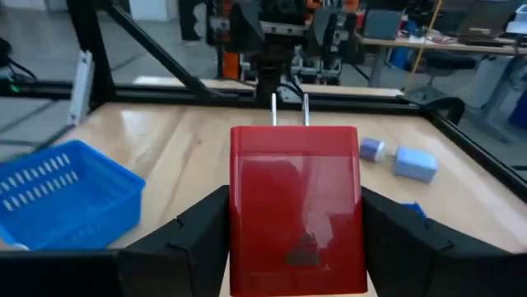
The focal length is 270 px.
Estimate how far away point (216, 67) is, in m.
2.56
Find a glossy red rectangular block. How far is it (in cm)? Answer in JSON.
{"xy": [297, 247], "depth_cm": 8.0}
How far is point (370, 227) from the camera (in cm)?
8.5
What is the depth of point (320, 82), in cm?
220.6
